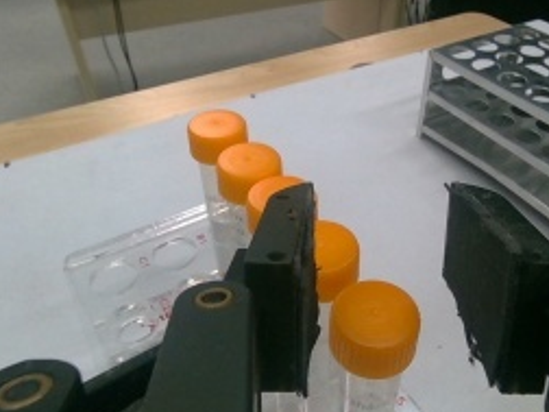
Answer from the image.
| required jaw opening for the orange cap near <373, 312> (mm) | 20 |
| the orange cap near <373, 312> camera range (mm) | 108 |
